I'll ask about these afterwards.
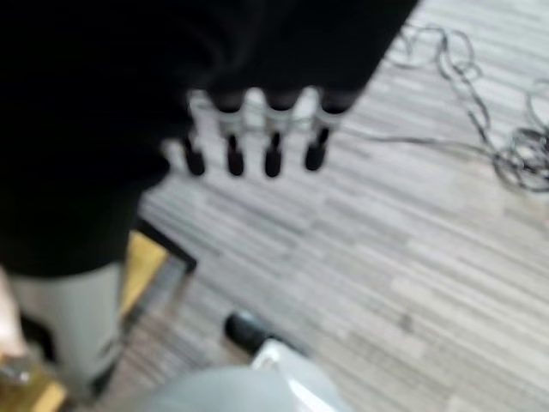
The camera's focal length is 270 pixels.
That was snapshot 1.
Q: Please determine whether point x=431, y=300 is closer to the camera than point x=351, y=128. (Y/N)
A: Y
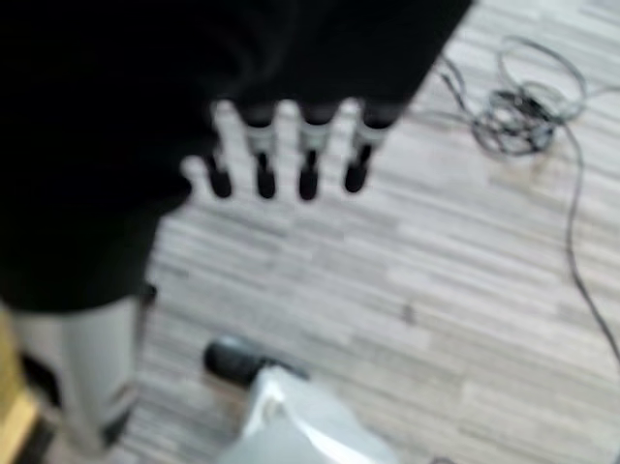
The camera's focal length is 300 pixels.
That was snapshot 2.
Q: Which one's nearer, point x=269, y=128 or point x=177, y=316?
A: Point x=269, y=128
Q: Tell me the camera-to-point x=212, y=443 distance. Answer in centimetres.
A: 50.6 cm
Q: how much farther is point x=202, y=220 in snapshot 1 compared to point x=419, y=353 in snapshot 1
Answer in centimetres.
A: 15.9 cm
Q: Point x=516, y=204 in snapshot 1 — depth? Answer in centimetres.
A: 69.0 cm
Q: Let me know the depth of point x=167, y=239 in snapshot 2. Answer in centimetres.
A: 63.5 cm
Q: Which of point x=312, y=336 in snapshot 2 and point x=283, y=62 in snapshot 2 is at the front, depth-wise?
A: Point x=283, y=62 in snapshot 2
